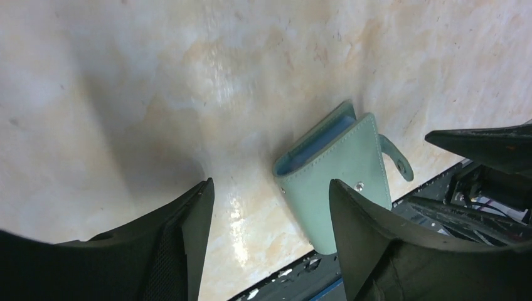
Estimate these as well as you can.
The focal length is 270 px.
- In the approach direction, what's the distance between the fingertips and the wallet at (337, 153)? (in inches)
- 1.1 in more.
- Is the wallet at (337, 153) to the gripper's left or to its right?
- Confirmed: right.
